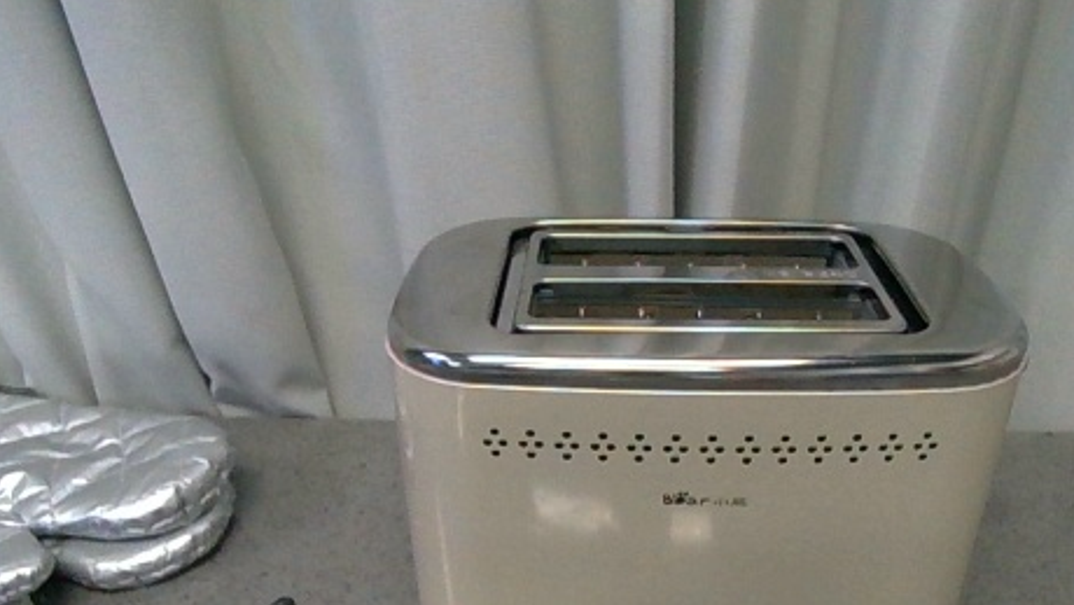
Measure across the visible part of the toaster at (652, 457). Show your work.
Actual span ≈ 23.0 cm
Edges: (402, 457), (995, 457)
Span in pixels = 995 − 402 = 593 px
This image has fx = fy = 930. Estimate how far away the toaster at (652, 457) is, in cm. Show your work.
Depth = focal length × actual span / span in pixels = 930 × 23.0 / 593 = 36.1 cm
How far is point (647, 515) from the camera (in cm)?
35.8
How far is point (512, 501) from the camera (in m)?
0.359
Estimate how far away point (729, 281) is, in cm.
39.4
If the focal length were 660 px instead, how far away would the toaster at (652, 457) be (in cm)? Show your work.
Depth = focal length × actual span / span in pixels = 660 × 23.0 / 593 = 25.6 cm
